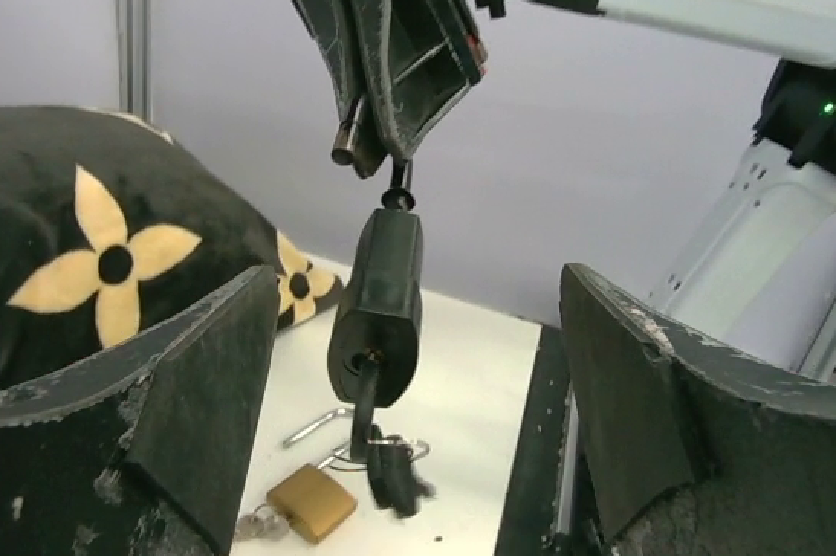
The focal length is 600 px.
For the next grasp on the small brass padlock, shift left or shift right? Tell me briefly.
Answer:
Hmm, left.
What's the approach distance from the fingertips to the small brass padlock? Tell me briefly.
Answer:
1.4 in ahead.
